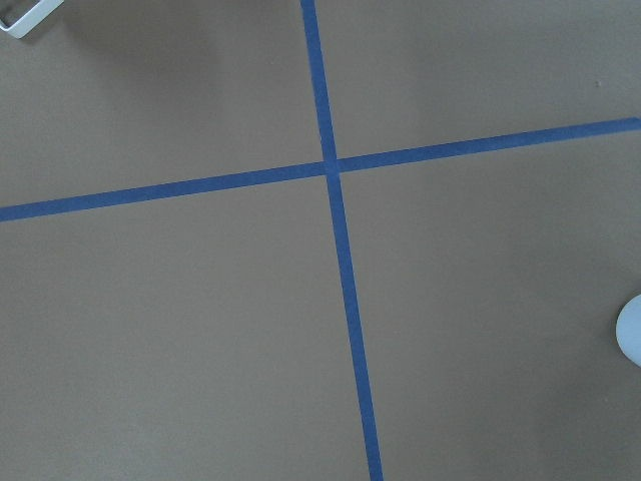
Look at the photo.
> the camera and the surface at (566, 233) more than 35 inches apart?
nope
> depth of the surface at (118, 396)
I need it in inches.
about 13.6 inches
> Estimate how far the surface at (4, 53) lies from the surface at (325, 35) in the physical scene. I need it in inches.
about 8.9 inches
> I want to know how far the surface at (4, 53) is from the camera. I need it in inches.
about 12.8 inches
